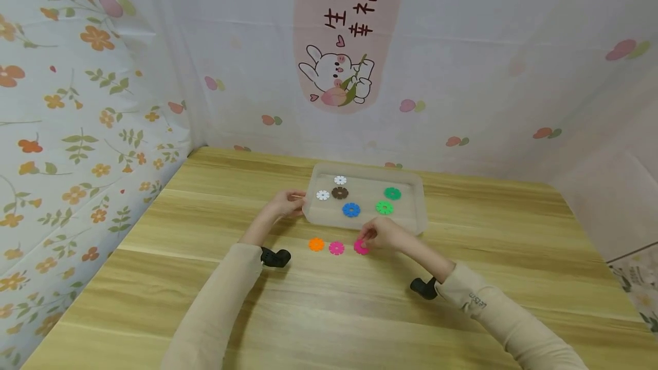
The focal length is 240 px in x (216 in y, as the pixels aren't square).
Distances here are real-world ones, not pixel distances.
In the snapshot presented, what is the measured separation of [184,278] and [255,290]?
0.451 feet

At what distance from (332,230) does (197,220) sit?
1.003ft

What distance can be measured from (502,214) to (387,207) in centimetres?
27.2

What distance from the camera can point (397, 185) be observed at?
0.622 m

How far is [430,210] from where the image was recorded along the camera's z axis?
580mm

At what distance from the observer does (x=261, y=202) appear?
1.913ft

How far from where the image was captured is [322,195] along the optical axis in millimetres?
592

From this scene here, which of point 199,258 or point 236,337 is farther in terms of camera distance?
point 199,258

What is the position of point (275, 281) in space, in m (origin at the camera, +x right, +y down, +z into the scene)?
(-0.093, 0.200, 0.454)

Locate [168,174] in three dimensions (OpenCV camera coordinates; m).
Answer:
(-0.406, -0.031, 0.623)

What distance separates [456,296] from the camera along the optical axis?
1.109 ft

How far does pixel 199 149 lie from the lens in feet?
2.274

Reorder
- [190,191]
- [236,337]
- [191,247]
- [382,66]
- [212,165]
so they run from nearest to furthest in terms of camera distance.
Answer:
[236,337], [382,66], [191,247], [190,191], [212,165]

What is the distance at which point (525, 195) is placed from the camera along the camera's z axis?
0.608m

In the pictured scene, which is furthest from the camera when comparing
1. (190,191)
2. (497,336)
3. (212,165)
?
(212,165)

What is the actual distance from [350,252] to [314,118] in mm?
345

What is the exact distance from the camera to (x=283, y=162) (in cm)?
67.8

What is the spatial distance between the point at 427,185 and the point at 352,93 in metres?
0.336

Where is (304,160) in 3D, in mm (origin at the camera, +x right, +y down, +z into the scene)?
(-59, -78, 681)

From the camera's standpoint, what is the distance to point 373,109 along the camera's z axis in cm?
52.4

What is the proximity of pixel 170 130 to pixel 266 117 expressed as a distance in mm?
234

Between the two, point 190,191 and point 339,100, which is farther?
point 190,191

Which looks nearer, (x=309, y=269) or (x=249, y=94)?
(x=309, y=269)
